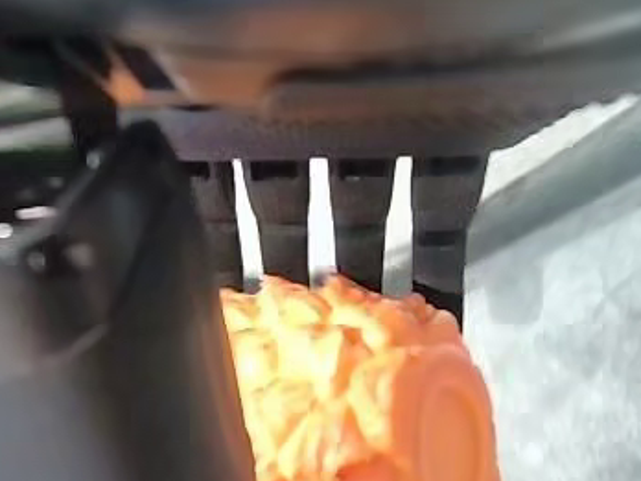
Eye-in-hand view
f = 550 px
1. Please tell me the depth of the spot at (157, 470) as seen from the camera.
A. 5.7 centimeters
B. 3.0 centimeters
A
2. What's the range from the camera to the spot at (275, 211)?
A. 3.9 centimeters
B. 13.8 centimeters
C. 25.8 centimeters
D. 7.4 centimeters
B
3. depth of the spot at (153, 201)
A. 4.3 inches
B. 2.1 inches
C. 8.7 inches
B
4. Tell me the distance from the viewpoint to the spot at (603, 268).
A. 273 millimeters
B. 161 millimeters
A
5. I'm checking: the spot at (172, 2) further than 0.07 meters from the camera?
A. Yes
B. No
B
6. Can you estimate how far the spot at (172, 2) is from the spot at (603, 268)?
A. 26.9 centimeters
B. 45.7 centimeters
A
